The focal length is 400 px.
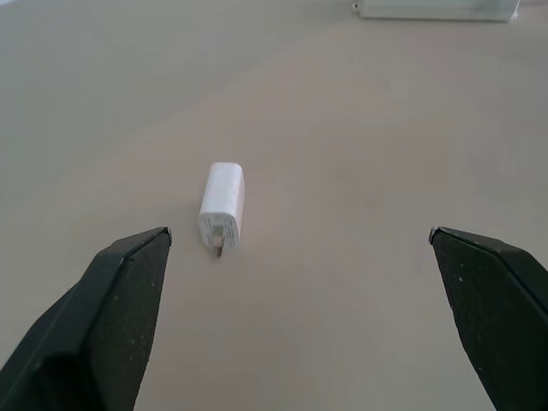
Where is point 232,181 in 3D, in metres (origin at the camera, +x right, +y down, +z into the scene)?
(-0.025, -0.014, 0.237)

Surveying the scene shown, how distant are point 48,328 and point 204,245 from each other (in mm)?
181

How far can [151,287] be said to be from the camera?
8.5 cm

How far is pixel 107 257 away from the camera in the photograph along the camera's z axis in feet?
0.24

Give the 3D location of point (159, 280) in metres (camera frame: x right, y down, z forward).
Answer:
(-0.027, 0.018, 0.092)

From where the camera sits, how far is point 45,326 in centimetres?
5.9

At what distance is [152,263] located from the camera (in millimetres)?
86

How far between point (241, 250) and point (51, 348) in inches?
7.15

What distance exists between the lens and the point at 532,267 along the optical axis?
7.3cm

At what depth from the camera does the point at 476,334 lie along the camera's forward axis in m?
0.08

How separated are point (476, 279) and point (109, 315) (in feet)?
0.23

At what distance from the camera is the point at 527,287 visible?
0.223ft

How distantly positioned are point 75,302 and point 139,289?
16 mm

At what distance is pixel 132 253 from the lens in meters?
0.08

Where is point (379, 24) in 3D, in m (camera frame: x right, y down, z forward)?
(0.115, -0.199, 0.434)

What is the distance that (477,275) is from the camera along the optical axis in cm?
8.2

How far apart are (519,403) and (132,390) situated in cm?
7.0
